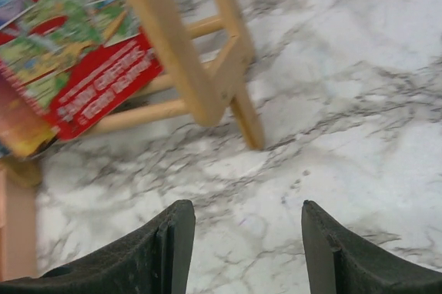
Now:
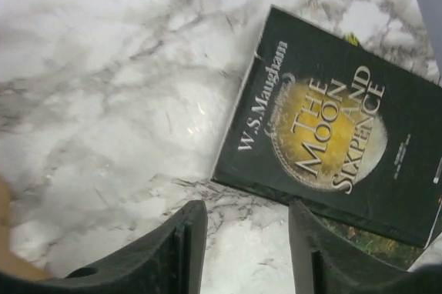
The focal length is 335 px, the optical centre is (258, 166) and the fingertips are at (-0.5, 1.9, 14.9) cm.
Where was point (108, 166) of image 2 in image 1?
[323, 47]
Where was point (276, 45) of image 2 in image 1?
out of view
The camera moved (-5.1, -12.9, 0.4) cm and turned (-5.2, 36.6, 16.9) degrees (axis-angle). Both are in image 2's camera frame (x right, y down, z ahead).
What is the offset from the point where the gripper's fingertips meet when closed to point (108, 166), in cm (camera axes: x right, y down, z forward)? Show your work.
Match in image 1: (323, 47)
Lens distortion: small
Corrected for the turn = (323, 47) rotated by (5.2, -36.6, -16.9) degrees = (46, 12)
Parallax in y = 12 - 166 = -154 px
Pixels from centre = 12 - 166 = -154 px
Depth = (focal length * move down - pixels from centre * move ahead) / parallax = (335 * (-12.9) - (-154) * 0.4) / (-154) = (-4321.5 - (-61.6)) / (-154) = -4259.9 / (-154) = 27.7 cm
Right of the camera = (x - centre x) * depth / focal length = (108 - 258) * 27.7 / 335 = -12.4 cm
Down from the camera = (y - centre y) * depth / focal length = (166 - 166) * 27.7 / 335 = 0.0 cm
Offset = (right, down, depth) - fingertips = (-12.4, 0.0, 27.7) - (-0.5, 1.9, 14.9) = (-11.9, -1.9, 12.8) cm
Between the fingers? no
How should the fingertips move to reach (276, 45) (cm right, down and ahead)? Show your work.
Match in image 1: out of view, so can't triangulate
Estimated depth ~ 27.3 cm
Right of the camera = (x - centre x) * depth / focal length = (276 - 258) * 27.3 / 335 = 1.5 cm
Down from the camera = (y - centre y) * depth / focal length = (45 - 166) * 27.3 / 335 = -9.9 cm
Offset = (right, down, depth) - fingertips = (1.5, -9.9, 27.3) - (-0.5, 1.9, 14.9) = (2.0, -11.8, 12.4) cm
Between the fingers? no
